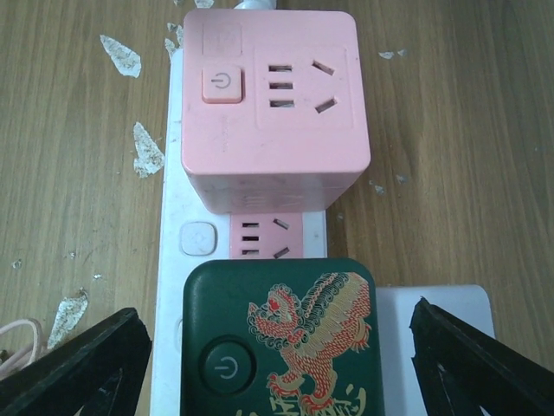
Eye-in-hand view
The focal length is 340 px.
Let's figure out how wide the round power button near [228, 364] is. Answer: around 12 millimetres
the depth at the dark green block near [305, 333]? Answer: around 93 millimetres
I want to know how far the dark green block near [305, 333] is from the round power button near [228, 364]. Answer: around 22 millimetres
